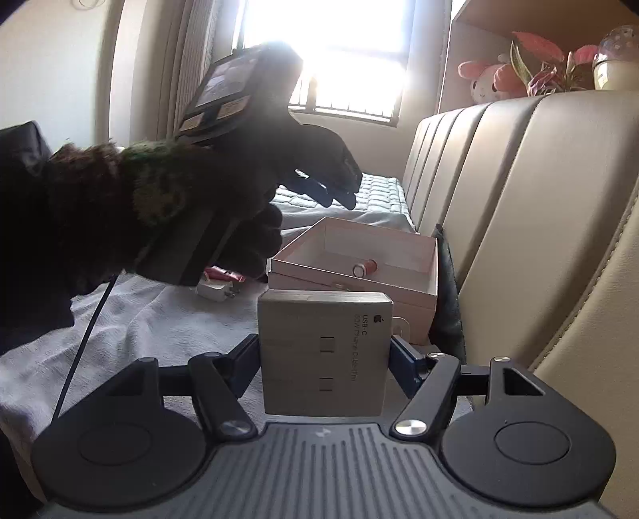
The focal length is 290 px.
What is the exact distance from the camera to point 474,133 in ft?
1.354

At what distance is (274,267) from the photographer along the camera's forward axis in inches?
13.89

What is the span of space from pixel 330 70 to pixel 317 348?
239.5 cm

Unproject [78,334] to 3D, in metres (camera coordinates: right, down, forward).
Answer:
(-0.285, 0.078, 0.254)

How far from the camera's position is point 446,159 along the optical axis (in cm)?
54.4

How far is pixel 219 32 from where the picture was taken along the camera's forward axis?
5.921 ft

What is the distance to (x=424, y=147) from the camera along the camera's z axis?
2.892ft

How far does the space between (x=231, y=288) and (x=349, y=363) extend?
1.031ft

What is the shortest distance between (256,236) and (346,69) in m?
2.297

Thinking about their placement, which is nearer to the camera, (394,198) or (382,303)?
(382,303)

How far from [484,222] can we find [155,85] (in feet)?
9.015

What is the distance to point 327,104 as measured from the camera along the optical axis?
2076 millimetres

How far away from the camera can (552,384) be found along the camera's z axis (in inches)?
5.15

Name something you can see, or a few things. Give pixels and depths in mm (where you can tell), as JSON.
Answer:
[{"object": "dark cloth", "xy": [447, 304], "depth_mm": 343}, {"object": "white charger", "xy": [217, 291], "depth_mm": 367}, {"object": "white USB-C cable carton", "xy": [324, 355]}, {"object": "cylinder", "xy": [365, 268], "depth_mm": 452}]

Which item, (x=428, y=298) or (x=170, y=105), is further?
(x=170, y=105)

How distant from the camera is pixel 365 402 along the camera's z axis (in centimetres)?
11.6

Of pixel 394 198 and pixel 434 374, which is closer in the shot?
pixel 434 374

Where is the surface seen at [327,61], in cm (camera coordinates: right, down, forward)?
(3.2, -159.2, 190.1)
